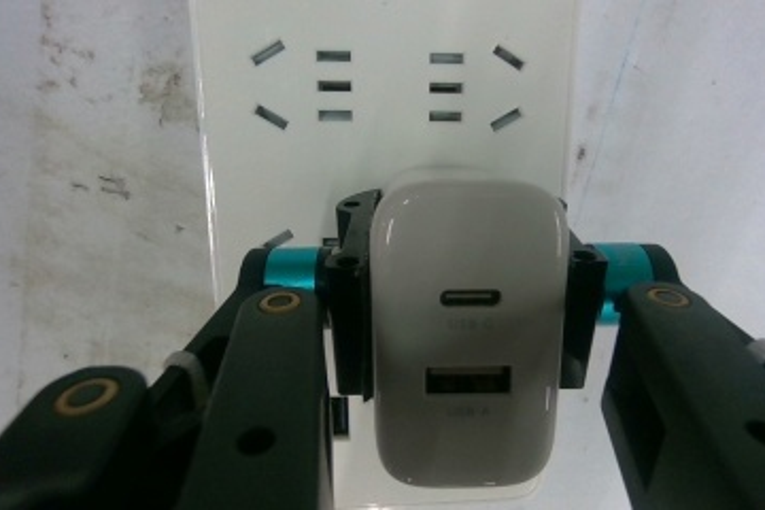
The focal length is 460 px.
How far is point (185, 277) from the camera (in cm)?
13.9
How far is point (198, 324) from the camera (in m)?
0.143
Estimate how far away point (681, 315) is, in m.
0.070
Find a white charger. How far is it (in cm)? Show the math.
Location: (464, 341)
Opposite edges: (372, 333), (562, 333)
Apparent size = 562 - 372 = 190 px
True size ≈ 3.2 cm
Depth = focal length * true size / apparent size = 460 * 3.2 / 190 = 7.7 cm
